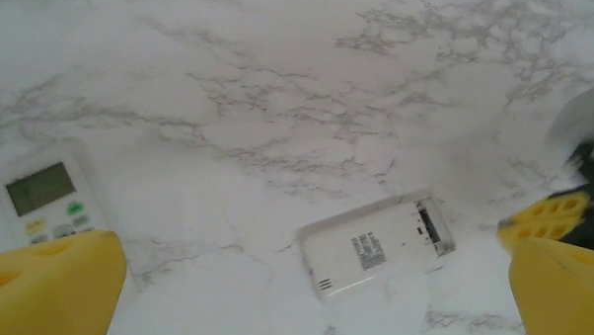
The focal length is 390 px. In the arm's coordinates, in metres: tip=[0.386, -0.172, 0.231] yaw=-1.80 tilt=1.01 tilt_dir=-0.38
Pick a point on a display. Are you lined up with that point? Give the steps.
Display: at (42, 194)
Going straight down, the gripper lands at: (252, 305)
Gap right in the picture ≈ -0.156 m
Gap up in the picture ≈ 0.067 m
Picture right, in the arm's axes = (cos(yaw), sin(yaw)) = (cos(-1.80), sin(-1.80)) = (-0.227, -0.974)
Picture up, in the arm's axes = (-sin(yaw), cos(yaw)) = (0.974, -0.227)
Move = gap right × picture right + gap up × picture up = -0.156 × (-0.227, -0.974) + 0.067 × (0.974, -0.227) = (0.101, 0.137) m
New position = tip + move = (0.386, -0.172) + (0.101, 0.137) = (0.487, -0.035) m
Length of the move = √(0.101² + 0.137²) = 0.170 m
Lined up (within 0.02 m)? 0.170 ≥ 0.02, so no
